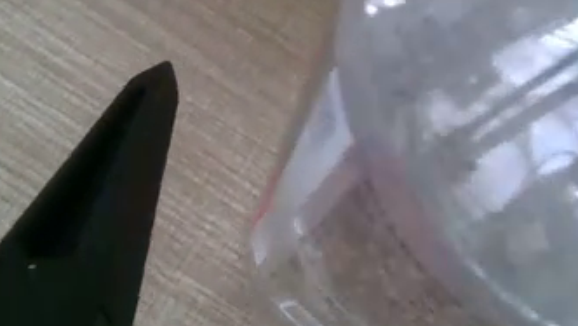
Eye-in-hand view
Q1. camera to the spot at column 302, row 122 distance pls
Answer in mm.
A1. 207 millimeters

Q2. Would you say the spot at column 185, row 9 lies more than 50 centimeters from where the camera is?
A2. No

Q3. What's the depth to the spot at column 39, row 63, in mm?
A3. 197 millimeters

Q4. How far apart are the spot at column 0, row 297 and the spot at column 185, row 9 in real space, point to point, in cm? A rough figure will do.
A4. 16 centimeters

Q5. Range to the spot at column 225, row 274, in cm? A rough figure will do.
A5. 19 centimeters

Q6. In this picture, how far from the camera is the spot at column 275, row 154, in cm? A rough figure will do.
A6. 20 centimeters

